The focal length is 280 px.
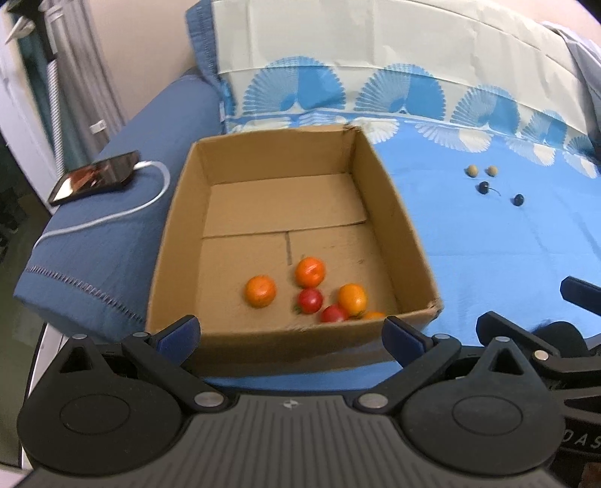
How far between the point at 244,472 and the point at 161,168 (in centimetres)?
37.7

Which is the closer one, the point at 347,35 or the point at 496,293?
the point at 496,293

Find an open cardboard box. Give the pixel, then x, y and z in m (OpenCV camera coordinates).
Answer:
[188,210], at (-0.152, -0.058, 0.381)

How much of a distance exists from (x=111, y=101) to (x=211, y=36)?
1.677 feet

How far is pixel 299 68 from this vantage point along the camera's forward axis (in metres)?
0.606

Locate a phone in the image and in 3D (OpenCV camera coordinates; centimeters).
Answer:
(95, 176), at (-28.9, -10.8, 32.4)

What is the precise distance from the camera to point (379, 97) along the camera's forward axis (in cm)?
64.5

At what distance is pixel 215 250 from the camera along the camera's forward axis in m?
0.418

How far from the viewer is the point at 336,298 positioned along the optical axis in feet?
1.174

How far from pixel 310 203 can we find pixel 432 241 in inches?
8.67

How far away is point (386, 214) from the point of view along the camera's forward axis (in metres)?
0.365

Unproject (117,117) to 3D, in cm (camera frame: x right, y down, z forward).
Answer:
(-66.8, -50.5, 81.7)

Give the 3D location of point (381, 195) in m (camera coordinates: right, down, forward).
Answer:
(0.124, -0.078, 0.372)

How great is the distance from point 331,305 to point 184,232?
22.0 centimetres

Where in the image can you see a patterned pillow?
(375, 56)

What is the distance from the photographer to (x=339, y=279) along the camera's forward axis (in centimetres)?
37.7

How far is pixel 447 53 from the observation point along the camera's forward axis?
21.05 inches

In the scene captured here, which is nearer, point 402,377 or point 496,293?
point 402,377

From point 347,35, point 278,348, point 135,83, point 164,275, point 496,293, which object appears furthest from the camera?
point 135,83

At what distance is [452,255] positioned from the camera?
1.357 feet
